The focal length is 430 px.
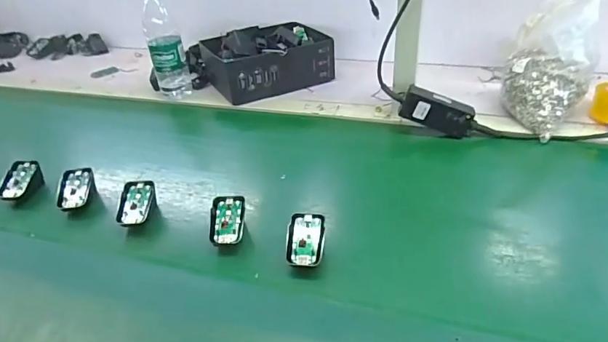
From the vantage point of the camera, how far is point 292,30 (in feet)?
3.22

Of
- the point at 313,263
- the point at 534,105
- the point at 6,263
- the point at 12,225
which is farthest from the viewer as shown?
the point at 534,105

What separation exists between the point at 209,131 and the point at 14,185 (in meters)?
0.40

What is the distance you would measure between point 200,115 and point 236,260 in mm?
503

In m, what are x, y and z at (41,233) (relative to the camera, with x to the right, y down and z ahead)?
(-0.369, 0.087, 0.597)

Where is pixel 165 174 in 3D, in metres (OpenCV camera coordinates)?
(-0.223, 0.005, 0.685)

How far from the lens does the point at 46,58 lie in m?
1.21

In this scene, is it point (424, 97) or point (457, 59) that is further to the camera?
point (457, 59)

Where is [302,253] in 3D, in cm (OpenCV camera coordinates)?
(-0.2, 9.8, 50.8)

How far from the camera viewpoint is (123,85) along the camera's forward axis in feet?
3.17

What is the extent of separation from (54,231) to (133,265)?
14.3 cm

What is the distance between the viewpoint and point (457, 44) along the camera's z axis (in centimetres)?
98.9

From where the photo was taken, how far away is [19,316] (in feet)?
1.56

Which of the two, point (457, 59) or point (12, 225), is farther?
point (457, 59)

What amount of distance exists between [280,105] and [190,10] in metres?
0.44

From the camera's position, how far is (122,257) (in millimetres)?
571

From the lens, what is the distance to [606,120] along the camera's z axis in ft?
2.30

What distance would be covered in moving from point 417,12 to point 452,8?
1.199ft

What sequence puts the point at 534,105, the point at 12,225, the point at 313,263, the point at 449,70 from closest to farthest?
the point at 313,263 < the point at 12,225 < the point at 534,105 < the point at 449,70

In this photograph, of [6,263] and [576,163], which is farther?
[576,163]

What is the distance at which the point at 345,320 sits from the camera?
1.577 ft

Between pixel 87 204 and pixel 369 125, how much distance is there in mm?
500

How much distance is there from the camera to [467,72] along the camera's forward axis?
3.072 ft
